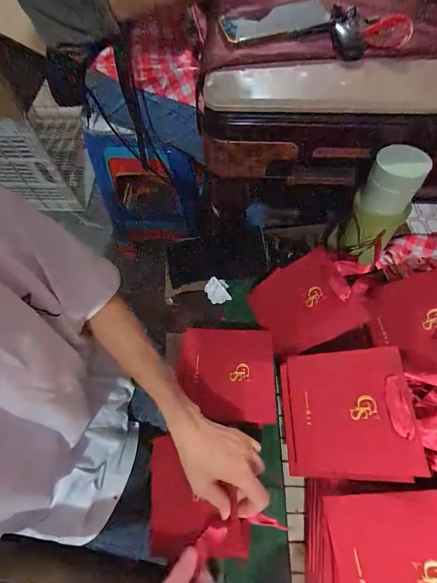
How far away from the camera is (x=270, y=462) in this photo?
44.1 centimetres

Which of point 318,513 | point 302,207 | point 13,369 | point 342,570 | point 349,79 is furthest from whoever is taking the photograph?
point 302,207

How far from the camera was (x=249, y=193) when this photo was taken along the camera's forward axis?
551 mm

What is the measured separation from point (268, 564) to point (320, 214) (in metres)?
0.55

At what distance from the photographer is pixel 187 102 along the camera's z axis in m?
0.67

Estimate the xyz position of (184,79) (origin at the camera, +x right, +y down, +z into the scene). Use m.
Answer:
(-0.070, -0.435, 0.621)

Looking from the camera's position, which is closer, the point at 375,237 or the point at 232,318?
the point at 375,237

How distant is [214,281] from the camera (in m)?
0.56

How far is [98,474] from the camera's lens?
0.49 m

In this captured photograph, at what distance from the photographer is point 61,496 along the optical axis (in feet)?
1.56

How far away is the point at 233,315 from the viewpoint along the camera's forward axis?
549 millimetres

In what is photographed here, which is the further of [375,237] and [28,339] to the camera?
[375,237]

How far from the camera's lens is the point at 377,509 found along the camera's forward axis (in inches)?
13.10

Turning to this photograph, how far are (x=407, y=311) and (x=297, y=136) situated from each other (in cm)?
30.6

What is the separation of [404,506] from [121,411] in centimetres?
41.4

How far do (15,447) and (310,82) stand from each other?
57.2cm

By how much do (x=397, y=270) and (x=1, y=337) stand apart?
605 mm

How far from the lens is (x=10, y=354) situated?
0.891ft

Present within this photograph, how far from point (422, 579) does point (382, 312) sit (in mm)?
311

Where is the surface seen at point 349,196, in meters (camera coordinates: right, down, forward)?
(0.225, -0.163, 0.519)

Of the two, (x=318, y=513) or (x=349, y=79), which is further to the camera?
(x=349, y=79)

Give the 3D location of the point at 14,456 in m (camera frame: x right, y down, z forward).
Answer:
(-0.204, 0.164, 0.302)

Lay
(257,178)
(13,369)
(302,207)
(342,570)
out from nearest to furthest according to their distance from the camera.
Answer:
(13,369)
(342,570)
(257,178)
(302,207)
